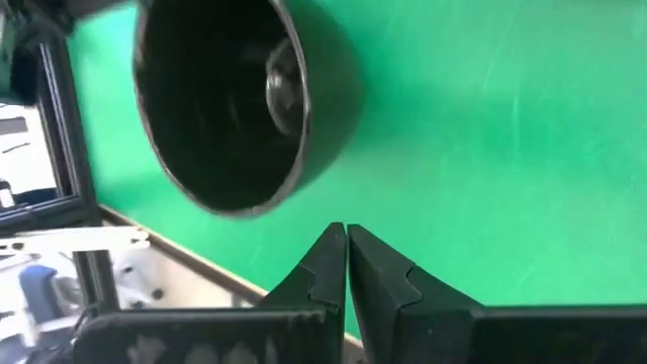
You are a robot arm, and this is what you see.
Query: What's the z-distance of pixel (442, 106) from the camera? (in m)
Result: 0.172 meters
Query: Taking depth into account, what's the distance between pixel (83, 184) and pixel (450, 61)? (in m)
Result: 0.444 meters
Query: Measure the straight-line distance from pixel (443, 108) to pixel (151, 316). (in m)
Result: 0.168 meters
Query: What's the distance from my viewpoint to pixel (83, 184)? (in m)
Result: 0.409 meters
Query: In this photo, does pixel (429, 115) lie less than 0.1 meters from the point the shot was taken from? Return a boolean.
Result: false
